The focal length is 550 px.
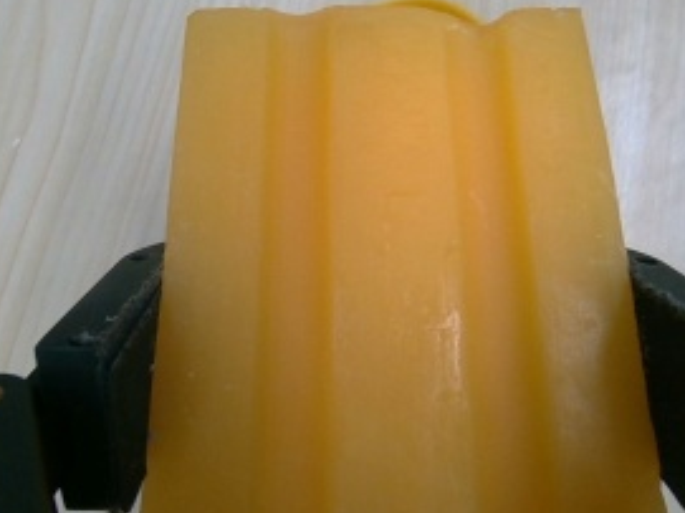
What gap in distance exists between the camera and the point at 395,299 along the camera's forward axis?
3.04 inches

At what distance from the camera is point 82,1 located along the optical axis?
22.2 centimetres

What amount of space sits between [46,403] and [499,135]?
7.2 centimetres

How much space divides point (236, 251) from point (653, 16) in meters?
0.21

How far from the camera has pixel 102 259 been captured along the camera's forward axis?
7.93 inches

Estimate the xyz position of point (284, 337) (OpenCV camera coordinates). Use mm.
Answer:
(-8, 11, 77)

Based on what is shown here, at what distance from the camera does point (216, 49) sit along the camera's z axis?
86 mm

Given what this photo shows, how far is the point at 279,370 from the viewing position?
76 mm

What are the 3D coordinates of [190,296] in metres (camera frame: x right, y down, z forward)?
(-0.022, 0.006, 0.078)

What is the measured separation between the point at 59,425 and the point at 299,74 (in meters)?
0.06

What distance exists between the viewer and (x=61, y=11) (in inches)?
8.70

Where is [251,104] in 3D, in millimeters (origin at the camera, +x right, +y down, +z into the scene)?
(-14, -24, 84)

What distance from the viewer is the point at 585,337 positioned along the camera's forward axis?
3.03 inches

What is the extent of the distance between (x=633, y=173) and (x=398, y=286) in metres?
0.16

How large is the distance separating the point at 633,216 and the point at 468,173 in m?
0.14

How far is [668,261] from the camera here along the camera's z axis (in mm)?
193

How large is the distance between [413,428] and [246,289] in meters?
0.03

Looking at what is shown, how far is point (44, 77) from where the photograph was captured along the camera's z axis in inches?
8.50
